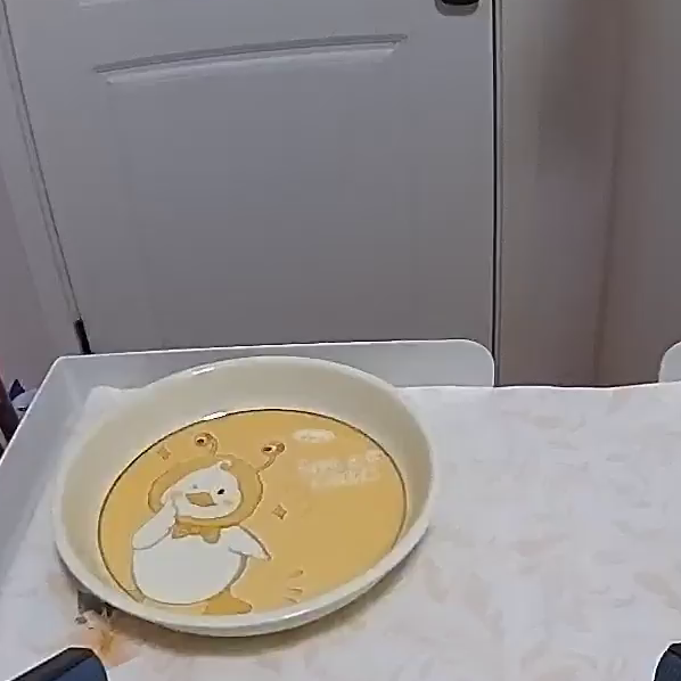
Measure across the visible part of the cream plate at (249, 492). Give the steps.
True size ≈ 19.2 cm
Edge pixels: (57, 495), (432, 495)
Apparent size = 432 - 57 = 375 px
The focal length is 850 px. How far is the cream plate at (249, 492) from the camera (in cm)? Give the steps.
Depth = focal length × true size / apparent size = 850 × 19.2 / 375 = 43.5 cm
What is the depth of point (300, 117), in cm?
124.5
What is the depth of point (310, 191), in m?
1.327
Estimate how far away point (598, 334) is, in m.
1.497
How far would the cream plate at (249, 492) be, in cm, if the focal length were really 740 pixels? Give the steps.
Depth = focal length × true size / apparent size = 740 × 19.2 / 375 = 37.9 cm
